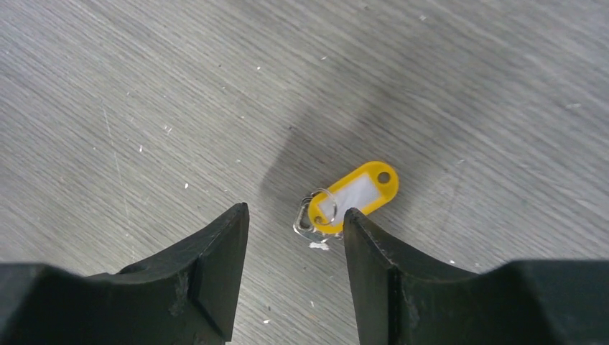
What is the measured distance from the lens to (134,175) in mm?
185

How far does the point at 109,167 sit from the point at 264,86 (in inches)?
4.37

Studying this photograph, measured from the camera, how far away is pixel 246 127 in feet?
0.53

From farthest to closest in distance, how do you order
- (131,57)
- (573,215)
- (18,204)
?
1. (18,204)
2. (131,57)
3. (573,215)

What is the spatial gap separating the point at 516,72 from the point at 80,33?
22.1cm

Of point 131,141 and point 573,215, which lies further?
point 131,141

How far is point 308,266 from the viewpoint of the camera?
173 mm

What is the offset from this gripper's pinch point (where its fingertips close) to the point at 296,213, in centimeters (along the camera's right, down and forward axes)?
(0.1, 0.2, 1.8)

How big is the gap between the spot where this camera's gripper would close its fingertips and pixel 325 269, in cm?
4.4

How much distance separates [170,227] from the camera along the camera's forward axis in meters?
0.19

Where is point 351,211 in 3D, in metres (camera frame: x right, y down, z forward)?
(0.022, 0.015, 0.136)

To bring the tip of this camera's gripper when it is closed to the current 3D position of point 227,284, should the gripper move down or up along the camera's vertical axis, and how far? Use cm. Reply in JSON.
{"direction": "down", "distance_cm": 1.9}

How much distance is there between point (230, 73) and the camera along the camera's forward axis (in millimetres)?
158

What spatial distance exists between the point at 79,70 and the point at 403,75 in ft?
0.59

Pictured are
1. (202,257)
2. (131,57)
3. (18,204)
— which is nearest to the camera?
(202,257)

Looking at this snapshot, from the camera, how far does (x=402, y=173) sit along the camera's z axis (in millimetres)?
151

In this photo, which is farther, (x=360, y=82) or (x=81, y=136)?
(x=81, y=136)

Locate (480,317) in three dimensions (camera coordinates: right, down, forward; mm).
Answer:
(25, 20, 43)

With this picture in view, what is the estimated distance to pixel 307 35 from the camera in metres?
0.15

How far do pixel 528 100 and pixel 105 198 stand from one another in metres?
0.23

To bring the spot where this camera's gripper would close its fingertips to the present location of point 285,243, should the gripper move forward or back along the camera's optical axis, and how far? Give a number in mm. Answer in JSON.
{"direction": "forward", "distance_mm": 24}

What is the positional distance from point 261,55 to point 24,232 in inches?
8.32

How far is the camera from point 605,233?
5.41 inches

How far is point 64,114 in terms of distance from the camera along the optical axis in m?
0.19

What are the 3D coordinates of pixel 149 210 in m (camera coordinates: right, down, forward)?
(-0.092, 0.021, 0.189)

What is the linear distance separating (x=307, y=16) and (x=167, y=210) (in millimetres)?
133
